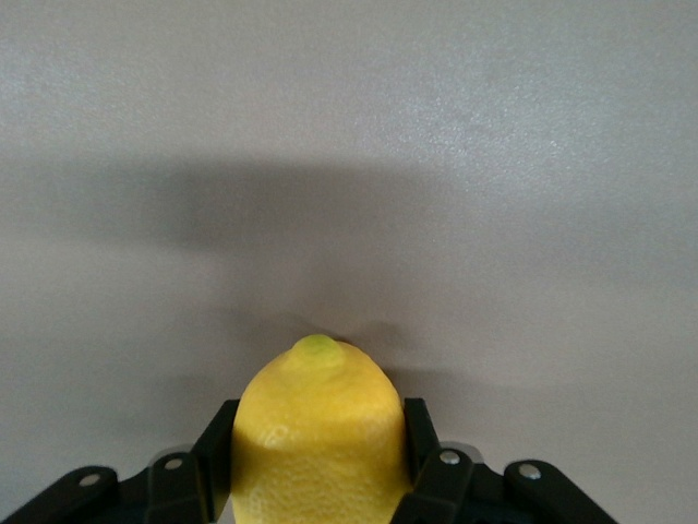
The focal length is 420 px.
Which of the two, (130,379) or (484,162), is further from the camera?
(130,379)

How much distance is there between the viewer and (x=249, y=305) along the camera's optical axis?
166mm

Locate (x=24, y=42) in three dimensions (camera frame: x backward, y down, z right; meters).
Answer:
(-0.148, -0.078, -0.116)

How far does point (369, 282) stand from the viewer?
0.531 ft

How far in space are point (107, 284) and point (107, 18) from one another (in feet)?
0.318

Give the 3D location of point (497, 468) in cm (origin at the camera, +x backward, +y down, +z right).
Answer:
(-17.7, 8.7, 6.2)

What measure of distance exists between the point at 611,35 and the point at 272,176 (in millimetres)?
124

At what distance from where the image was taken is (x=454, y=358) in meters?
0.167

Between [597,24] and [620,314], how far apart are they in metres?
0.103

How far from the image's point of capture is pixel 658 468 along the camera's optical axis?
6.83 inches

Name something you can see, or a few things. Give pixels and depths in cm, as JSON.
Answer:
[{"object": "fruit", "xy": [319, 436], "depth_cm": 11.9}]

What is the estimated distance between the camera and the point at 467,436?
0.174 metres

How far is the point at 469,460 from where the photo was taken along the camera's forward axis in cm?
11.3

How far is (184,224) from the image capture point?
16.0 cm

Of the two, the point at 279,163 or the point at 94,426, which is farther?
the point at 94,426

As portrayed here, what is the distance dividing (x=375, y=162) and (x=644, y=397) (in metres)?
0.141

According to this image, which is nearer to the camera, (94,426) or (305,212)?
(305,212)

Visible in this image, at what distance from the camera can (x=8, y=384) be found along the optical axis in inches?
7.09
